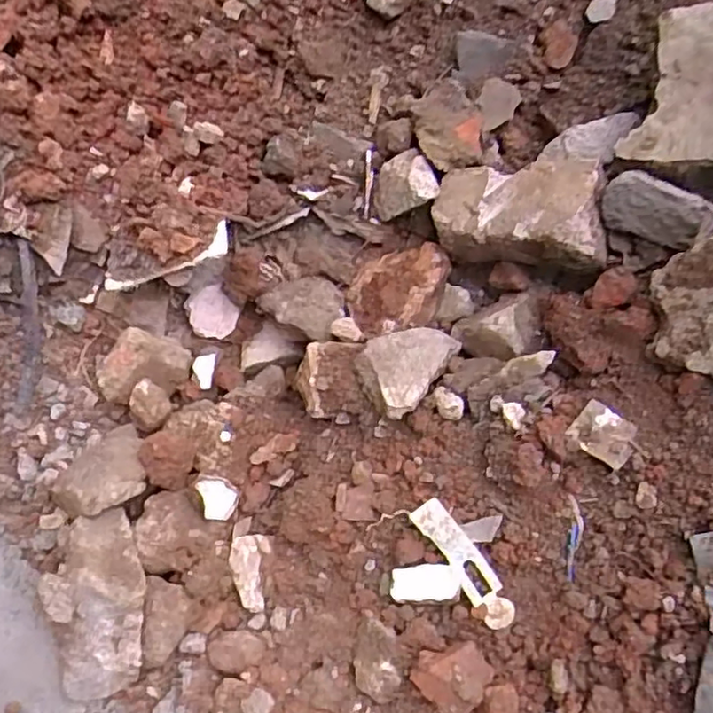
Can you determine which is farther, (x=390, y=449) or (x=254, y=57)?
(x=254, y=57)

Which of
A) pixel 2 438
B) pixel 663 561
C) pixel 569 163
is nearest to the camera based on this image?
pixel 663 561

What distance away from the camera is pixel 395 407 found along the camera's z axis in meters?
0.757

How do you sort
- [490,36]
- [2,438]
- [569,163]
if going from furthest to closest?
[2,438] → [490,36] → [569,163]

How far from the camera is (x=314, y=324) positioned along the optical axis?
879 millimetres

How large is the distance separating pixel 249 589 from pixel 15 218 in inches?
24.10

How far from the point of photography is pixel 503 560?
0.714 metres

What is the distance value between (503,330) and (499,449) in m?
0.156

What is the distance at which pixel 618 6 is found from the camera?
84.0 cm

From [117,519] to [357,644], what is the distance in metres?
0.344

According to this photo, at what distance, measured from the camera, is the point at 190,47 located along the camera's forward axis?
938mm

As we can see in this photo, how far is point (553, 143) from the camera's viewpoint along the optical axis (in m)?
0.816

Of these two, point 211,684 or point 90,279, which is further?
point 90,279

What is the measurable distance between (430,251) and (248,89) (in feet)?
1.144

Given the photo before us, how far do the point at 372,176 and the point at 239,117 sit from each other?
21.0cm

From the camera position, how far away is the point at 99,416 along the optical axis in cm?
99.4

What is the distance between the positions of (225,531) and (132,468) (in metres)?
0.153

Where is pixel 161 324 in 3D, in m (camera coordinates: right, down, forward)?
(-0.303, -0.049, 1.039)

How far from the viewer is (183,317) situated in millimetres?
1042

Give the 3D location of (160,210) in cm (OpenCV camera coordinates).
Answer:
(-26.2, -19.4, 89.8)

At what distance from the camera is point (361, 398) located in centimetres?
81.2

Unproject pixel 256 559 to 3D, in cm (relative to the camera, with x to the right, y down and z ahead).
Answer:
(-12.6, 25.6, 82.5)
